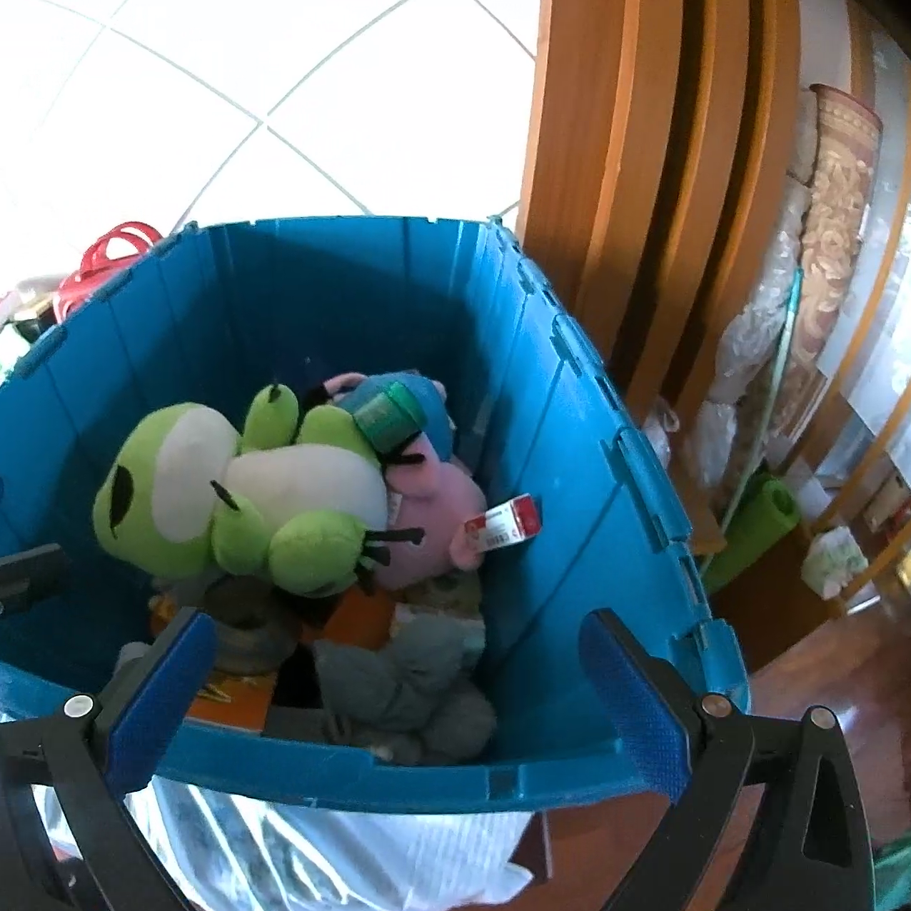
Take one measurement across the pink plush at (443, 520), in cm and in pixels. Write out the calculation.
Real span ≈ 9.5 cm
Opposite edges: (423, 579), (462, 466)
Span in pixels = √((462 - 423)² + (579 - 466)²) = 120 px
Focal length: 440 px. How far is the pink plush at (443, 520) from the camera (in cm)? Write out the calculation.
Depth = focal length × real span / span in pixels = 440 × 9.5 / 120 = 34.8 cm
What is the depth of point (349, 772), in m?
0.106
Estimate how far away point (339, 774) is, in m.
0.106
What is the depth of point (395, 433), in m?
0.312
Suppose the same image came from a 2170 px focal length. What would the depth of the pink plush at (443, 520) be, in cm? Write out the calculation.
Depth = focal length × real span / span in pixels = 2170 × 9.5 / 120 = 171.8 cm
